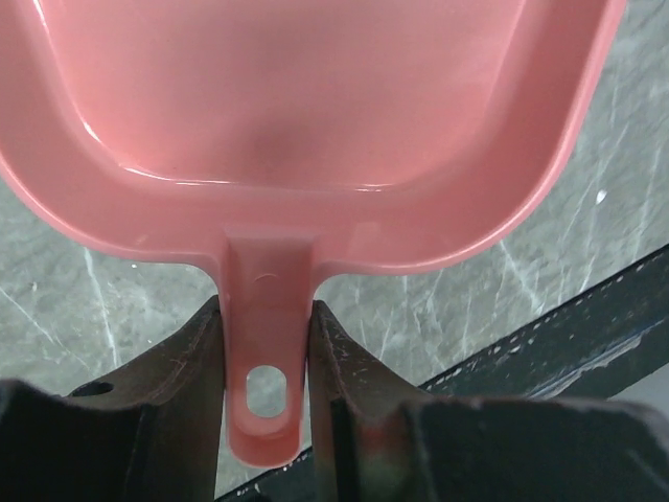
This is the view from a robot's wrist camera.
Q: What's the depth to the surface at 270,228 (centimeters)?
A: 12.4
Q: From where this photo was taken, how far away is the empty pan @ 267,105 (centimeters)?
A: 12.8
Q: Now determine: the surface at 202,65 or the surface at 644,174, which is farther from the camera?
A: surface at 644,174
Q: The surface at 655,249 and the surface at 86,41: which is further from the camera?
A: surface at 655,249
